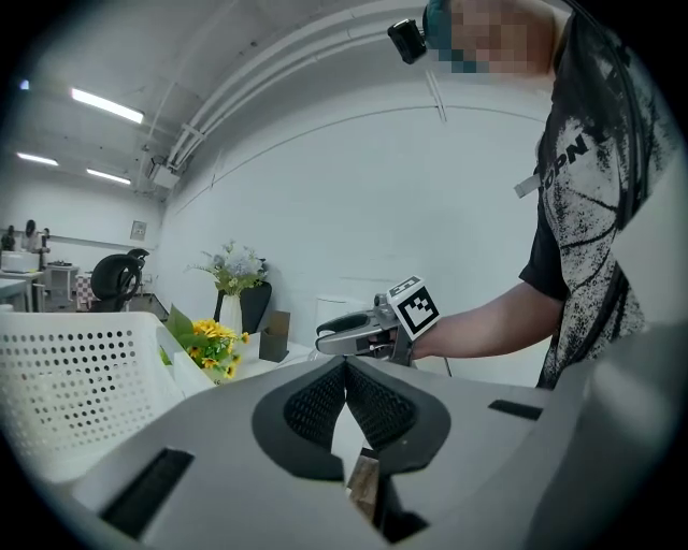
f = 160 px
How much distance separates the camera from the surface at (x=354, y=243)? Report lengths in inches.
Roughly 32 inches.
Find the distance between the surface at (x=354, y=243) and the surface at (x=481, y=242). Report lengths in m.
Roughly 0.60 meters.
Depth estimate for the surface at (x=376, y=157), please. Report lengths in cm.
Roughly 78 centimeters.
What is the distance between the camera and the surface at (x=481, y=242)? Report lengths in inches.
Roughly 23 inches.
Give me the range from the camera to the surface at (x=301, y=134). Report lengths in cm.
Roughly 103 centimeters.
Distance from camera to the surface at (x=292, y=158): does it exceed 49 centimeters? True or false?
True.
